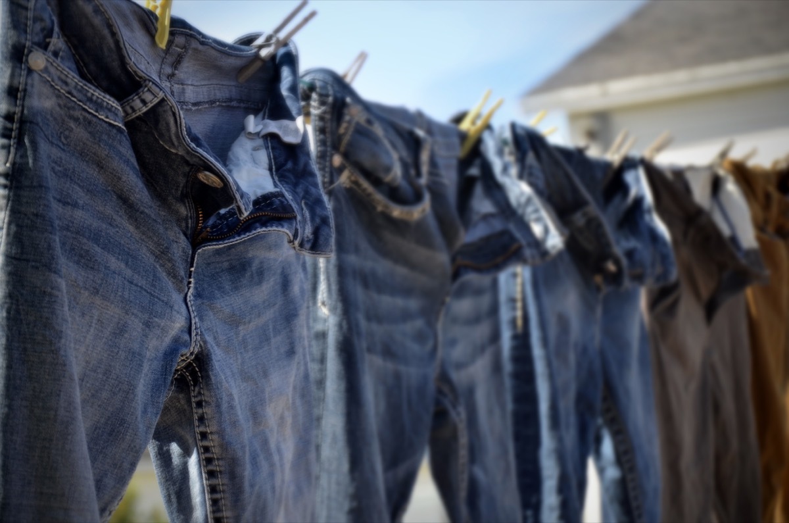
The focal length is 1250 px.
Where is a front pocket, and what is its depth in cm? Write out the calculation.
Location: (383, 161)
Edges: (342, 110), (423, 215)
Size in the image = sqrt((423 - 342)^2 + (215 - 110)^2) = 133 px
Physical size ≈ 12.0 cm
Depth = focal length * physical size / size in the image = 1250 * 12.0 / 133 = 112.8 cm
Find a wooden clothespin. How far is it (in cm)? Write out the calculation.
Location: (477, 126)
Edges: (460, 156), (490, 90)
Size in the image = sqrt((490 - 460)^2 + (156 - 90)^2) = 72 px
Physical size ≈ 7.6 cm
Depth = focal length * physical size / size in the image = 1250 * 7.6 / 72 = 131.9 cm
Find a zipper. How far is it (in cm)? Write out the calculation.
Location: (237, 227)
Edges: (194, 239), (294, 212)
Size in the image = sqrt((294 - 194)^2 + (239 - 212)^2) = 104 px
Physical size ≈ 7.8 cm
Depth = focal length * physical size / size in the image = 1250 * 7.8 / 104 = 93.8 cm
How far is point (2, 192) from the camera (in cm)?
80.7
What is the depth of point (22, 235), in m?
0.805
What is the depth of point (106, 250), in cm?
85.8
